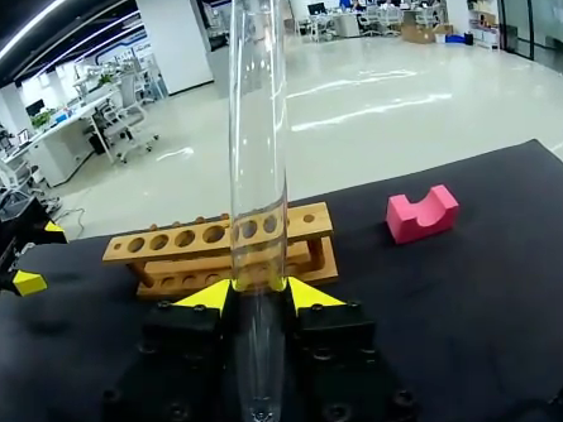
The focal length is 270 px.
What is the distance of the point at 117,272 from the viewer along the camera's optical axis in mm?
333

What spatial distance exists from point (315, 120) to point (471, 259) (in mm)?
2363

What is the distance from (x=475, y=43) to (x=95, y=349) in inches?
260.59

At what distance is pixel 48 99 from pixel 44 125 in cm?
303.7

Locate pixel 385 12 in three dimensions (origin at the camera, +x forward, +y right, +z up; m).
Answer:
(4.616, 2.539, 4.558)

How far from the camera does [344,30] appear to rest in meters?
5.109

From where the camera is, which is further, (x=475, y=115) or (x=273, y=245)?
(x=475, y=115)

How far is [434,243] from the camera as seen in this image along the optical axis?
0.901 feet

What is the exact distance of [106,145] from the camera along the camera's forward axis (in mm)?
2804

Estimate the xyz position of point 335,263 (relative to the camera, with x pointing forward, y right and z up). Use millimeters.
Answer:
(289, 60, -59)

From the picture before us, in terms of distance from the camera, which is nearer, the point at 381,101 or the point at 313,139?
the point at 313,139

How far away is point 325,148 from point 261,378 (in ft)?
6.728

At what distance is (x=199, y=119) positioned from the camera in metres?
3.114

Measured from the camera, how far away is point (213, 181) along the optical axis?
6.502ft

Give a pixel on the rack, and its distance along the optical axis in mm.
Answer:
(215, 250), 228 mm

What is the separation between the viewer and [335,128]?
2.256 meters

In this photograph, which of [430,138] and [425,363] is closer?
[425,363]

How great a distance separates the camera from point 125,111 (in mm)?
2624
